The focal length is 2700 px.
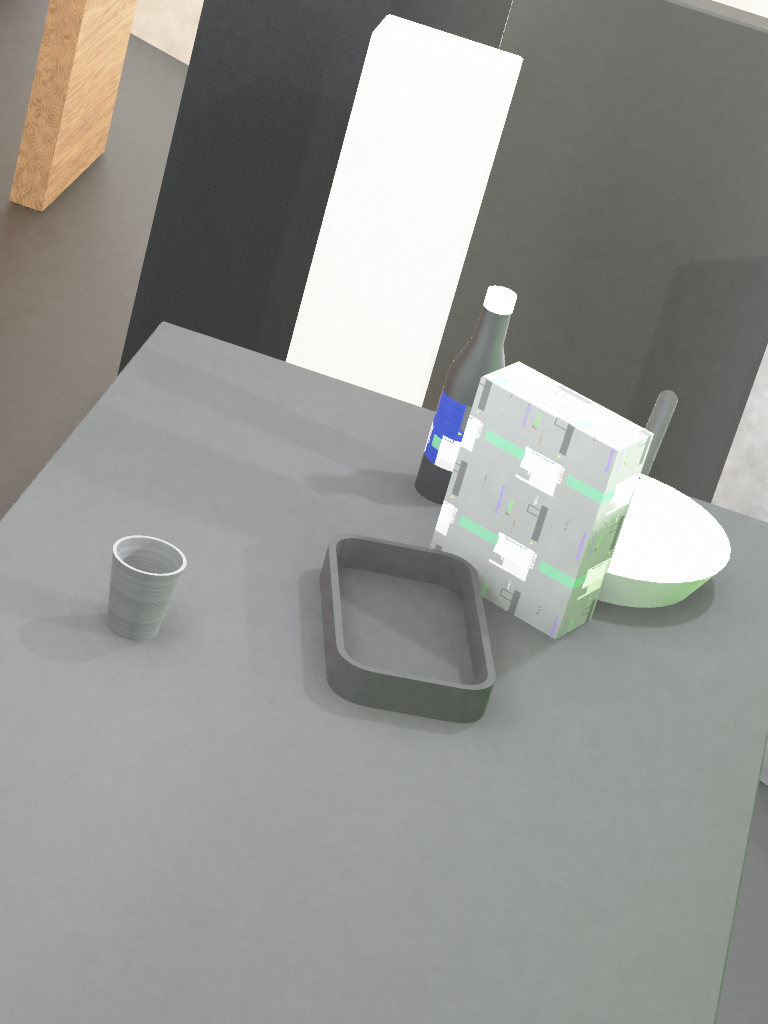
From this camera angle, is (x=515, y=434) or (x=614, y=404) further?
(x=614, y=404)

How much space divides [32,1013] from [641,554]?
103.9 cm

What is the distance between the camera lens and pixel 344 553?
8.459 ft

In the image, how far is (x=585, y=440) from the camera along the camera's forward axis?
8.188 ft

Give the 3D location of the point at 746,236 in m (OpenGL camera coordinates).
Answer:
(0.541, 0.411, -4.021)

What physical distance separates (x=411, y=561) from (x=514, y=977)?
1.931 ft

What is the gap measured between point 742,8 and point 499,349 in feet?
8.692

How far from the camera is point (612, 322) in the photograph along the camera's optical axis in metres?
4.124

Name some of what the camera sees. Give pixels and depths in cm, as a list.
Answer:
- cup [142, 585]: 234.8 cm
- box [540, 496]: 254.1 cm

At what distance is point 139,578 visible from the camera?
92.30 inches

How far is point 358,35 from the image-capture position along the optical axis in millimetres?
4257

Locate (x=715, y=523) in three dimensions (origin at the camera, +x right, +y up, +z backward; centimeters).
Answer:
(34.2, -1.2, -277.9)

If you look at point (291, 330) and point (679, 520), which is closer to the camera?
point (679, 520)

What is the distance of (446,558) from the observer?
2591 millimetres

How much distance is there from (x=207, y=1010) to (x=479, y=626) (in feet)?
2.029

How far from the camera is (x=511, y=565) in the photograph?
258.1 cm

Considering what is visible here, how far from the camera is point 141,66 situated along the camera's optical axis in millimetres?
5998

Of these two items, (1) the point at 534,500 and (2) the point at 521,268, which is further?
(2) the point at 521,268
